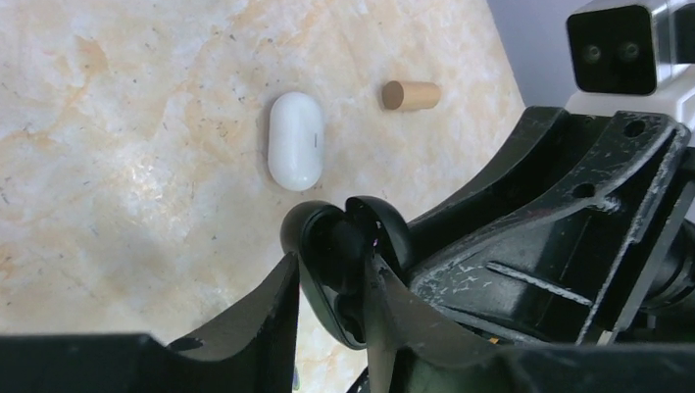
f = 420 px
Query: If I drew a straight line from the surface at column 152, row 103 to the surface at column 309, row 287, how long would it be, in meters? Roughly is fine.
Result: approx. 0.16 m
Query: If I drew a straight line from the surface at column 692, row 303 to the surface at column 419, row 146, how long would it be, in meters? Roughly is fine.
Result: approx. 0.23 m
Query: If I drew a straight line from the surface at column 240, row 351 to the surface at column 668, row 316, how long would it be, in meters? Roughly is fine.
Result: approx. 0.25 m
